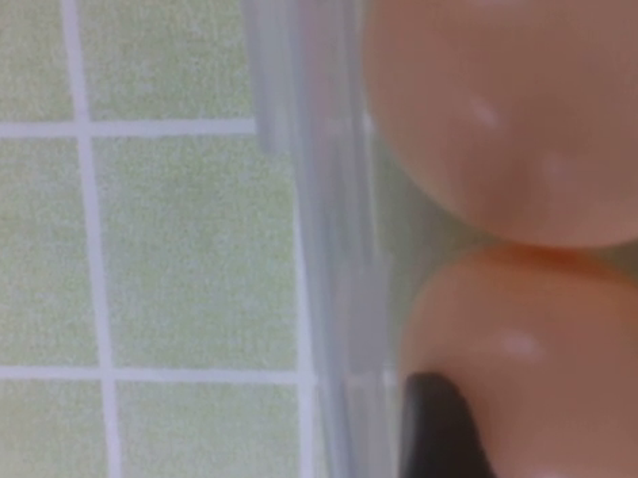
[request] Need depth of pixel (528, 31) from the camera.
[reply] 10.6 centimeters
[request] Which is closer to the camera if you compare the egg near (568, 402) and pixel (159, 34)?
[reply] The egg near (568, 402)
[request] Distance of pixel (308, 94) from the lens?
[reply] 14.7 centimeters
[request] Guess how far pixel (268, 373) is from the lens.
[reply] 16.1 centimeters
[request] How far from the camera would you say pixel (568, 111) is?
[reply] 10.7 centimeters
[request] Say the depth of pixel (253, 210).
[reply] 15.4 centimeters
